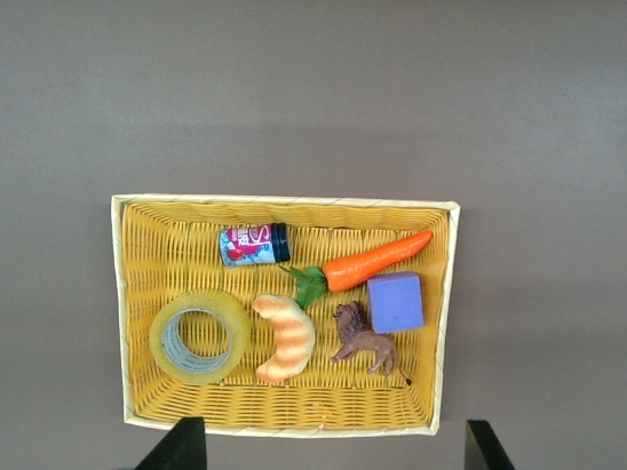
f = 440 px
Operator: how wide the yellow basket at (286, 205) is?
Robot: about 36.5 centimetres
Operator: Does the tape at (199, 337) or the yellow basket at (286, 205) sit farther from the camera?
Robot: the tape
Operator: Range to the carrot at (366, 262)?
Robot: about 53.4 centimetres
